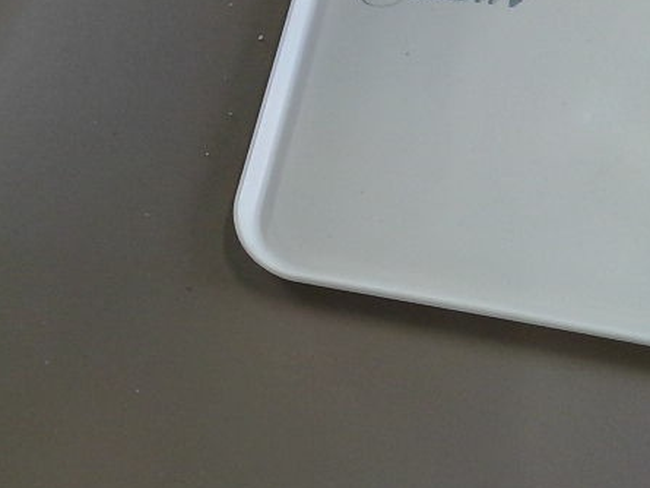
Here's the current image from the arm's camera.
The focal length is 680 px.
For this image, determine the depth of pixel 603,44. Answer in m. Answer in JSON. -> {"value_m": 0.339}
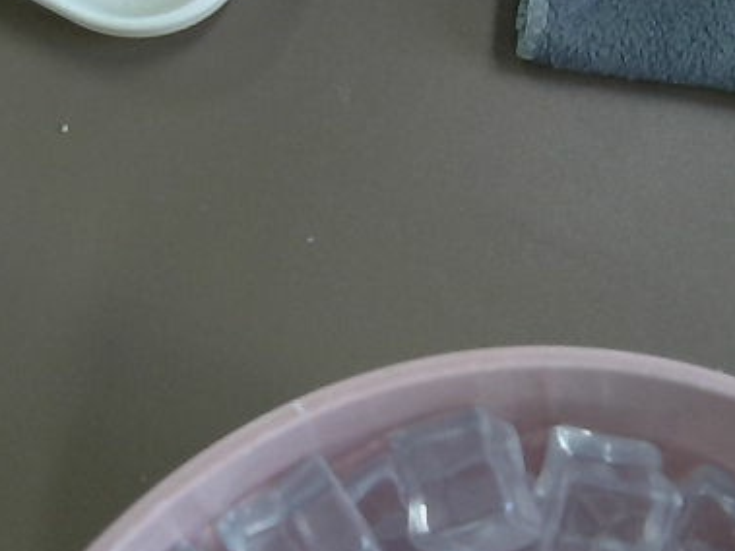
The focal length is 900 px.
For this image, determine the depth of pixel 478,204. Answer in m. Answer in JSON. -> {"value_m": 0.254}
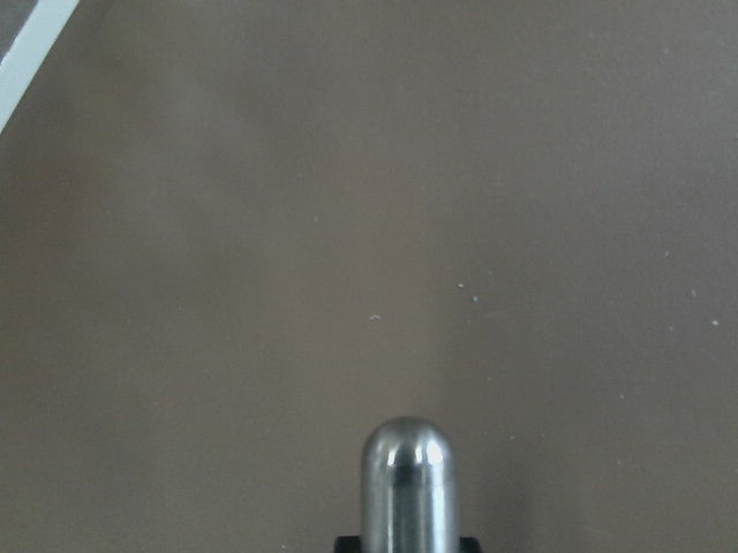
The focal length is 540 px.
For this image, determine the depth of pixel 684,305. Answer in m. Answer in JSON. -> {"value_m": 0.176}
